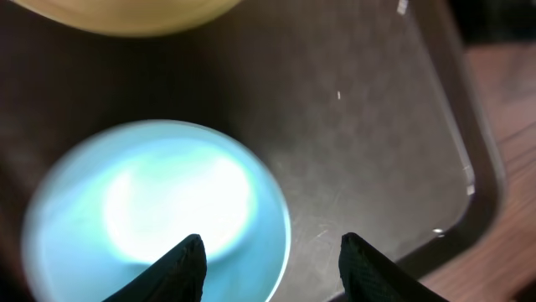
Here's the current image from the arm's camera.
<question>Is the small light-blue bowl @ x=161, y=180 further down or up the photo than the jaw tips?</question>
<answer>Up.</answer>
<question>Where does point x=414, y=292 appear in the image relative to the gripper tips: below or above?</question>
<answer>Below.</answer>
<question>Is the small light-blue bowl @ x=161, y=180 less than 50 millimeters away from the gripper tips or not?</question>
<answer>No.</answer>
